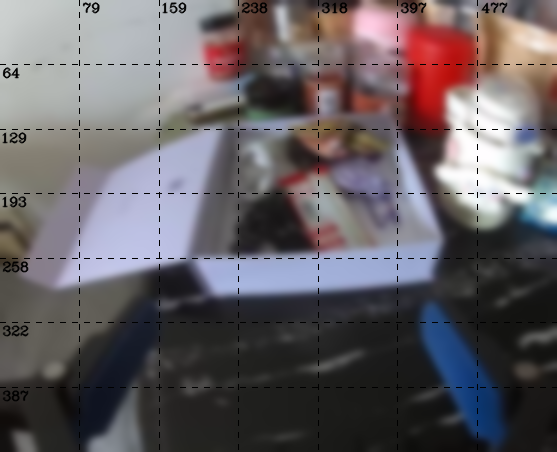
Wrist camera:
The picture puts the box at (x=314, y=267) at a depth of 30.3 cm.
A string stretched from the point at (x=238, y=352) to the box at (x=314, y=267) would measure 10.5 cm.
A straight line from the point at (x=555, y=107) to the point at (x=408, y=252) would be 36.2 cm long.
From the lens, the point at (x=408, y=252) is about 28.6 cm away.
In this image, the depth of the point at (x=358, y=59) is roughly 43.7 cm.
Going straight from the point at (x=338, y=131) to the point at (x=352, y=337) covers 22.0 cm.
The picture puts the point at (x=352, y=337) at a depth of 29.5 cm.
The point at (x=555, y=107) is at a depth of 36.6 cm.
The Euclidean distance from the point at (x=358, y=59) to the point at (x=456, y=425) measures 45.8 cm.
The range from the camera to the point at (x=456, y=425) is 22.2 cm.
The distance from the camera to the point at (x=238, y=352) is 30.0 cm.
